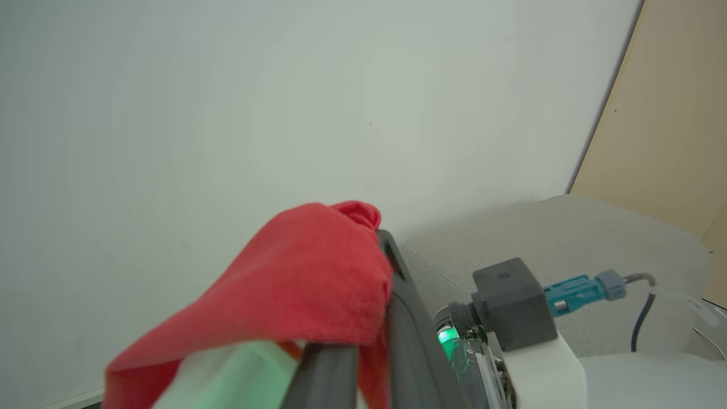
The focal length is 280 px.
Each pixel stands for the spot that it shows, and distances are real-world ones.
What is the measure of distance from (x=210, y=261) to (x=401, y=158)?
1.697ft

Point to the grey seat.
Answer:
(568, 238)

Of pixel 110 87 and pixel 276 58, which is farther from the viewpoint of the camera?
pixel 276 58

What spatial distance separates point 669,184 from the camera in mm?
937

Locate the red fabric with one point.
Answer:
[306, 296]

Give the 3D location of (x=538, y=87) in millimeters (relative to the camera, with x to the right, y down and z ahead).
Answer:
(608, -453, 949)

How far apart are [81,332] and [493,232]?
0.922m

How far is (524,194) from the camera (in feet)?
4.076

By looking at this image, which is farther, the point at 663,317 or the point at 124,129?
the point at 663,317

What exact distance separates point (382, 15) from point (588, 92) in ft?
3.624

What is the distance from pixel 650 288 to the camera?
55.6 cm

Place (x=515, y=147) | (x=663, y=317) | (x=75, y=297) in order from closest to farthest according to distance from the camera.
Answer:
1. (x=75, y=297)
2. (x=663, y=317)
3. (x=515, y=147)

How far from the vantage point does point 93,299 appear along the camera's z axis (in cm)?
46.8

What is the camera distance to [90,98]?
373 mm

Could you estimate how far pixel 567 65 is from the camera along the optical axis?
0.994m

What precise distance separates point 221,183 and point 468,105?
0.693 metres

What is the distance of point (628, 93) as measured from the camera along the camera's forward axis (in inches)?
40.65

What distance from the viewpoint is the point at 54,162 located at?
1.232 feet

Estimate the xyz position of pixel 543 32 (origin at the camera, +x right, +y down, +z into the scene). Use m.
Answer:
(0.560, -0.578, 0.838)
